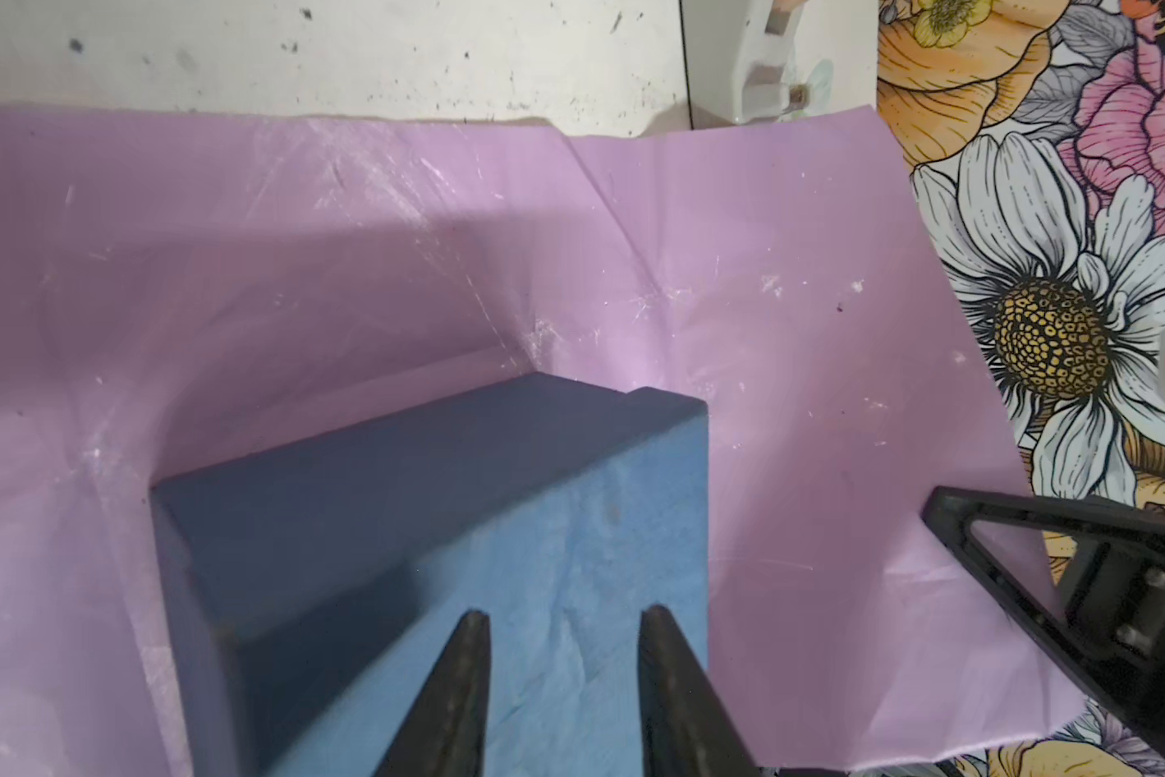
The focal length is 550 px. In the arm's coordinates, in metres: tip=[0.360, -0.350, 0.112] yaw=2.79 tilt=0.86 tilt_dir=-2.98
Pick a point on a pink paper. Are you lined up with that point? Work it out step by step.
Pink paper: at (103, 300)
Spot straight below the gripper: (478, 593)
Gap right in the image ≈ -0.048 m
Gap up in the image ≈ 0.055 m
Image right, in the arm's axes = (cos(yaw), sin(yaw)) = (cos(2.79), sin(2.79)) = (-0.939, 0.344)
Image up, in the arm's axes = (-sin(yaw), cos(yaw)) = (-0.344, -0.939)
Move = gap right × image right + gap up × image up = -0.048 × (-0.939, 0.344) + 0.055 × (-0.344, -0.939) = (0.026, -0.068) m
Target = tip + move = (0.360, -0.350) + (0.026, -0.068) = (0.386, -0.418) m
Length of the move = √(0.026² + (-0.068)²) = 0.073 m
Lined up (within 0.02 m)? 0.073 ≥ 0.02, so no
